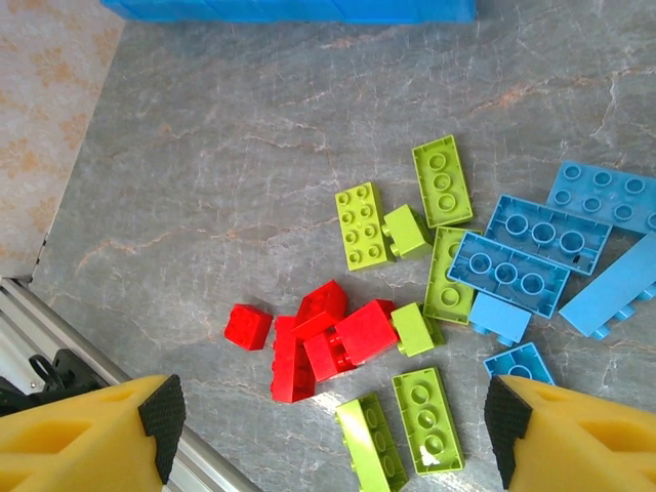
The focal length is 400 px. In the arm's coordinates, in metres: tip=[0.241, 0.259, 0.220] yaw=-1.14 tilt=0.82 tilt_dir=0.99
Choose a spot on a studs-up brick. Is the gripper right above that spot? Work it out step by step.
Studs-up brick: at (247, 330)
Going straight down, the gripper lands at: (486, 352)
Error right in the picture ≈ -0.190 m
Error up in the picture ≈ 0.016 m
Picture right, in the arm's axes = (cos(yaw), sin(yaw)) = (cos(-1.14), sin(-1.14)) = (0.418, -0.909)
Picture up, in the arm's axes = (-sin(yaw), cos(yaw)) = (0.909, 0.418)
Move = error right × picture right + error up × picture up = -0.190 × (0.418, -0.909) + 0.016 × (0.909, 0.418) = (-0.065, 0.179) m
Target = tip + move = (0.241, 0.259) + (-0.065, 0.179) = (0.176, 0.438) m
Distance to move = √((-0.065)² + 0.179²) = 0.190 m
Lined up (within 0.02 m)? 0.190 ≥ 0.02, so no
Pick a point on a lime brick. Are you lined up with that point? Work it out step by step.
Lime brick: at (443, 187)
Going straight down, the gripper lands at: (486, 352)
Error right in the picture ≈ -0.019 m
Error up in the picture ≈ 0.117 m
Picture right, in the arm's axes = (cos(yaw), sin(yaw)) = (cos(-1.14), sin(-1.14)) = (0.418, -0.909)
Picture up, in the arm's axes = (-sin(yaw), cos(yaw)) = (0.909, 0.418)
Move = error right × picture right + error up × picture up = -0.019 × (0.418, -0.909) + 0.117 × (0.909, 0.418) = (0.098, 0.066) m
Target = tip + move = (0.241, 0.259) + (0.098, 0.066) = (0.339, 0.325) m
Distance to move = √(0.098² + 0.066²) = 0.118 m
Lined up (within 0.02 m)? 0.118 ≥ 0.02, so no
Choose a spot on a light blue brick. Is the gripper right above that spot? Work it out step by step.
Light blue brick: at (627, 281)
Going straight down, the gripper lands at: (486, 352)
Error right in the picture ≈ 0.080 m
Error up in the picture ≈ 0.039 m
Picture right, in the arm's axes = (cos(yaw), sin(yaw)) = (cos(-1.14), sin(-1.14)) = (0.418, -0.909)
Picture up, in the arm's axes = (-sin(yaw), cos(yaw)) = (0.909, 0.418)
Move = error right × picture right + error up × picture up = 0.080 × (0.418, -0.909) + 0.039 × (0.909, 0.418) = (0.069, -0.056) m
Target = tip + move = (0.241, 0.259) + (0.069, -0.056) = (0.310, 0.203) m
Distance to move = √(0.069² + (-0.056)²) = 0.089 m
Lined up (within 0.02 m)? 0.089 ≥ 0.02, so no
